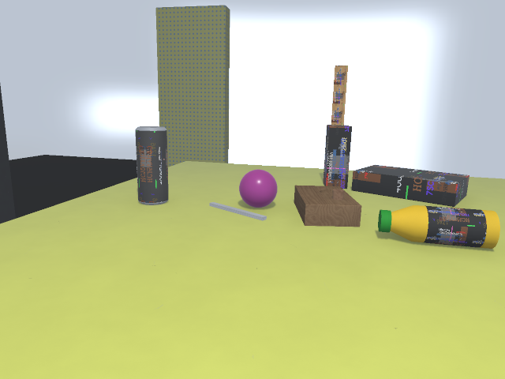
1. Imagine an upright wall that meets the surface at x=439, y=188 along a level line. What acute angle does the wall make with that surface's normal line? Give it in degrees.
90
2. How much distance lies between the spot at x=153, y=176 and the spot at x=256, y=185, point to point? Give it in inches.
7
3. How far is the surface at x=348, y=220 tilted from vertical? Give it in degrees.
0
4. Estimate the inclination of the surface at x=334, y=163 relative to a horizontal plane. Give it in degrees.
90
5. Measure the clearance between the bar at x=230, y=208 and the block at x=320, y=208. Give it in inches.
2
